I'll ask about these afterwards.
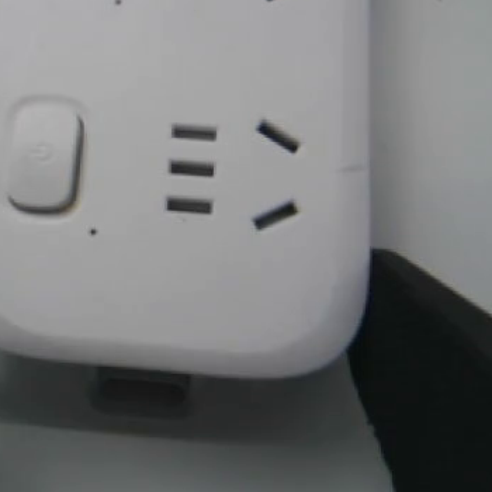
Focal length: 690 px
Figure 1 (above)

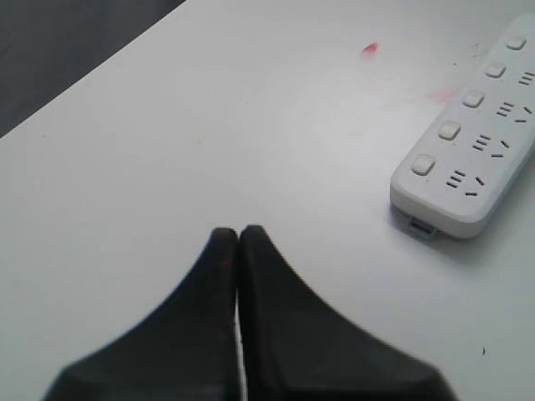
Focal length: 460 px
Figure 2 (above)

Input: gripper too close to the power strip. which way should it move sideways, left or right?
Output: left
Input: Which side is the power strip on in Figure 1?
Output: left
